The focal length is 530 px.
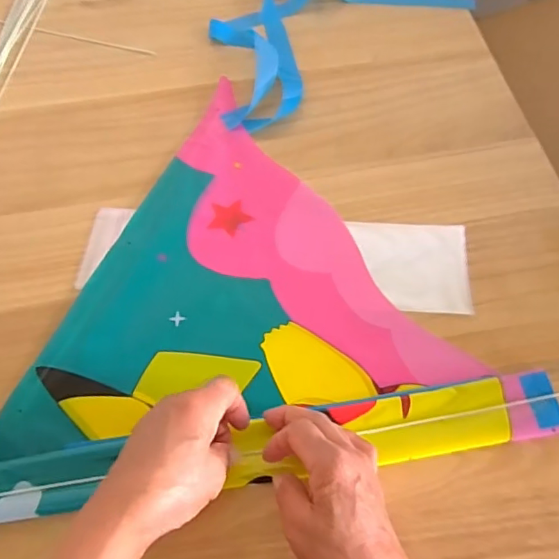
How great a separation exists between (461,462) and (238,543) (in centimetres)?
17.4

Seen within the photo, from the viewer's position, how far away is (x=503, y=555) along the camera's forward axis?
14.87 inches

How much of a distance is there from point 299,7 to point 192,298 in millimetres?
413

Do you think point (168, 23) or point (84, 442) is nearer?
point (84, 442)

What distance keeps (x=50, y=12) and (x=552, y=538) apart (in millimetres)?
779

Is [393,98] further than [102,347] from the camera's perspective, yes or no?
Yes

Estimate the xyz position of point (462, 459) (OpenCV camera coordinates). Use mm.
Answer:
(138, 135, 402)

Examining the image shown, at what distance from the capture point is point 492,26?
0.72 meters

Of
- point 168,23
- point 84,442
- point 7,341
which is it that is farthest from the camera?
point 168,23

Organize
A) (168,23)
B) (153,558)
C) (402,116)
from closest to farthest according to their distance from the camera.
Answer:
(153,558) < (402,116) < (168,23)

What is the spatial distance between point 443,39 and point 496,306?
1.170 feet

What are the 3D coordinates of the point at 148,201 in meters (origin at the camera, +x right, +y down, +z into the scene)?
(-0.129, -0.078, 0.519)

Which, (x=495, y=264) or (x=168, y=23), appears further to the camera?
(x=168, y=23)

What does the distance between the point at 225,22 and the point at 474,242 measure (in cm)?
40.6

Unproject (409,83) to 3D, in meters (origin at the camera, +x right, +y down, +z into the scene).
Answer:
(0.150, -0.226, 0.598)

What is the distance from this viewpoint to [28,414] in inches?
16.87

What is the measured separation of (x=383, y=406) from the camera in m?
0.42

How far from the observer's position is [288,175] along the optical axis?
1.758 feet

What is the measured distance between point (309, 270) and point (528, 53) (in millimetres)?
465

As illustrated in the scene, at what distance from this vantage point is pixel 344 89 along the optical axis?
0.59m

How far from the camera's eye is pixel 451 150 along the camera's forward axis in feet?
1.79

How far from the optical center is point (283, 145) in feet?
1.82

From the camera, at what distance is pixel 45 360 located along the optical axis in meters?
0.45
